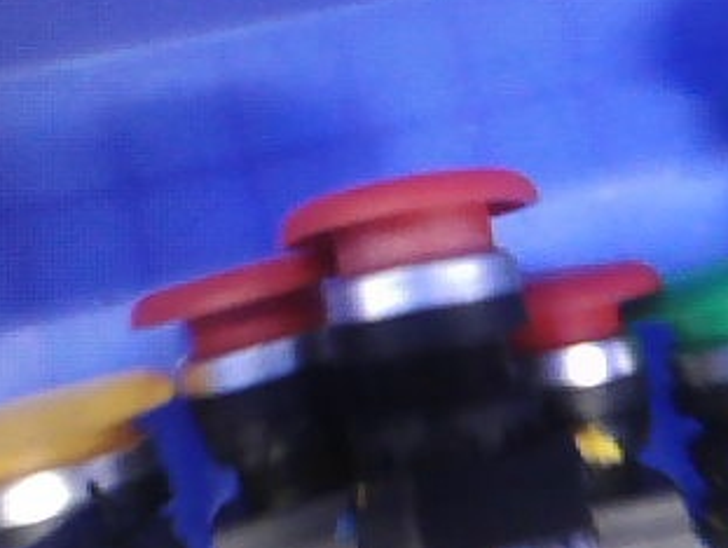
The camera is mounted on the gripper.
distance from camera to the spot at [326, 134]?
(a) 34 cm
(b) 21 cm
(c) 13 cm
(b) 21 cm
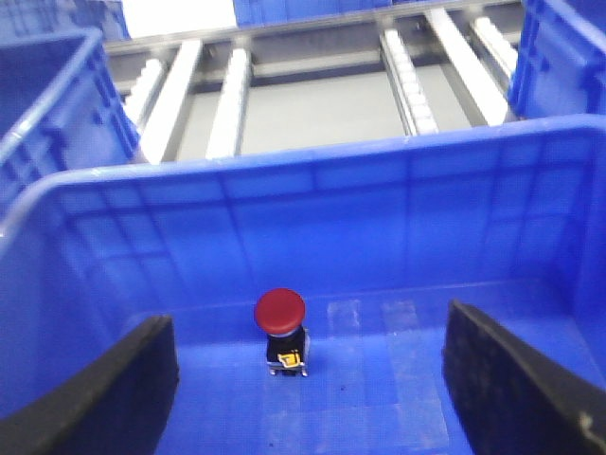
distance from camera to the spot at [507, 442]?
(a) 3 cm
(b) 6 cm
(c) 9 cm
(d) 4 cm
(c) 9 cm
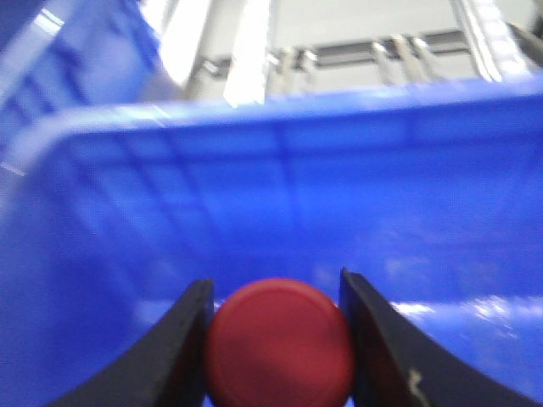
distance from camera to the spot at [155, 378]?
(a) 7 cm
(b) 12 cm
(a) 7 cm
